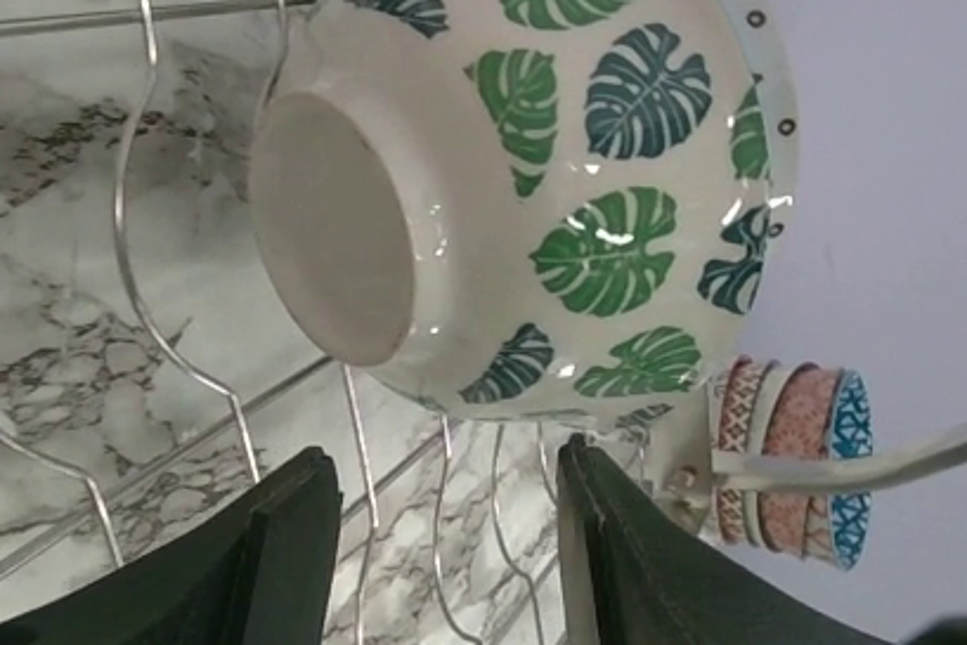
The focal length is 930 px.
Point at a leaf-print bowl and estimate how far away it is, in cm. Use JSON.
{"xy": [526, 142], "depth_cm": 15.5}
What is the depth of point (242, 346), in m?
0.261
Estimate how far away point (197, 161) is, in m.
0.243
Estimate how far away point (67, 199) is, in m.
0.208
